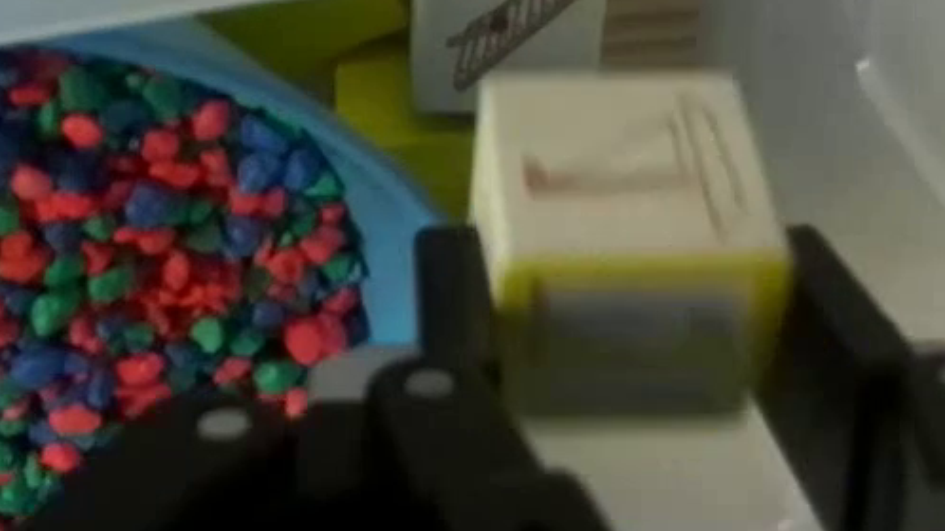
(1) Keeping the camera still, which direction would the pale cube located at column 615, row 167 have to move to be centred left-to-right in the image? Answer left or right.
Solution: left
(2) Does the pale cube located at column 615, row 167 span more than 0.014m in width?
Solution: yes
